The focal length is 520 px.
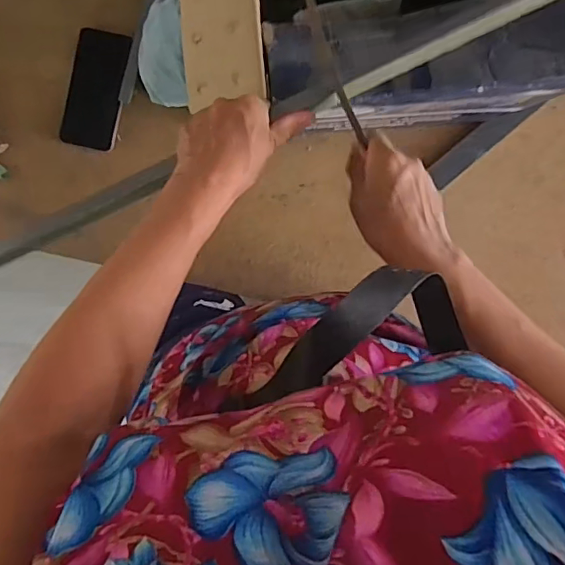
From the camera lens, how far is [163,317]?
0.367 m

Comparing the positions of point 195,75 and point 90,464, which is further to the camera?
point 195,75

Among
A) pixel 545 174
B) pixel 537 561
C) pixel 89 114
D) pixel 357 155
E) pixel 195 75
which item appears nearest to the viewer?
pixel 537 561

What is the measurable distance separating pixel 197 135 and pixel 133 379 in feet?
0.653

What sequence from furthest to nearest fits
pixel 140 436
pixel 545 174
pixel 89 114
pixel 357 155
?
pixel 545 174 > pixel 89 114 > pixel 357 155 > pixel 140 436

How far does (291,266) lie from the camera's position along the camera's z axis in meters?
0.714

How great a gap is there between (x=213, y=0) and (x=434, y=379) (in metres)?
0.391

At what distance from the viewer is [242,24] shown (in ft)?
1.470

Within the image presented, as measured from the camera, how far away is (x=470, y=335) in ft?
1.286

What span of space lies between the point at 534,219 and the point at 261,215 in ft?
1.192

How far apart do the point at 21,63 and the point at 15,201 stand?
18.7 centimetres

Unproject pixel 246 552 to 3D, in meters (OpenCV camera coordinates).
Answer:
(-0.015, 0.100, 0.209)

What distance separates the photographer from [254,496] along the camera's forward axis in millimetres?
231

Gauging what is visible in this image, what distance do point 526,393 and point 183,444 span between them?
163mm

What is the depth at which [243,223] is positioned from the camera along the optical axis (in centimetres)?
70.2

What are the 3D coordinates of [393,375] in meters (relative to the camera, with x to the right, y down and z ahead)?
(0.055, 0.046, 0.282)

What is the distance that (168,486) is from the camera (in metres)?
0.228

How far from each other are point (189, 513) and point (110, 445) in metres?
0.057

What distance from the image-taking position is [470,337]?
39.2 centimetres

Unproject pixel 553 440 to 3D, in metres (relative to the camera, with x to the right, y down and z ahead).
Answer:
(0.115, 0.066, 0.248)

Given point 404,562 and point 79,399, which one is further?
point 79,399

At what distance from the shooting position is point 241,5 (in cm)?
44.5

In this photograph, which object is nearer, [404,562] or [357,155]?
[404,562]
